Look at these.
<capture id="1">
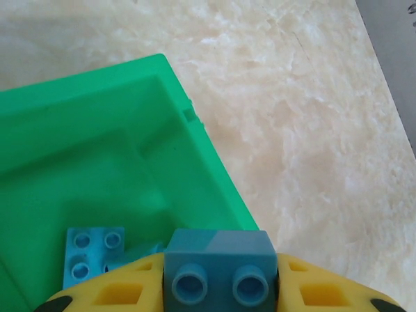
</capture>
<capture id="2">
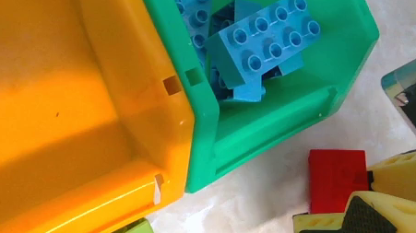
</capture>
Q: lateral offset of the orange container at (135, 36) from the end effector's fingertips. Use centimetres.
1.2 cm to the left.
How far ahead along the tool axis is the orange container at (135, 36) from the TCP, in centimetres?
Estimated 7.5 cm.
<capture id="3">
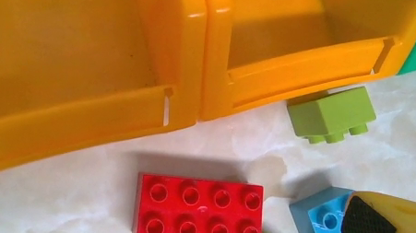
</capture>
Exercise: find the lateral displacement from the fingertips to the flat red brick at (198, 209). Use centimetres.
Should be 1.7 cm to the right.
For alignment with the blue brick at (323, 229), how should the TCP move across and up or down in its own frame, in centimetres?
Approximately 8.4 cm to the right and 8.4 cm down.
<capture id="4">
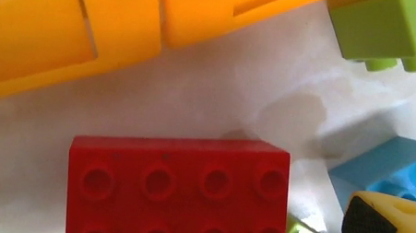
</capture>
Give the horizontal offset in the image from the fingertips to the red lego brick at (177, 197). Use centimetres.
Just about 0.3 cm to the right.
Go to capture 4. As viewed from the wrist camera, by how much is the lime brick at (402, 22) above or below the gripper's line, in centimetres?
Go 4.1 cm up.
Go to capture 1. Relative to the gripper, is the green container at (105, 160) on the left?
Yes.
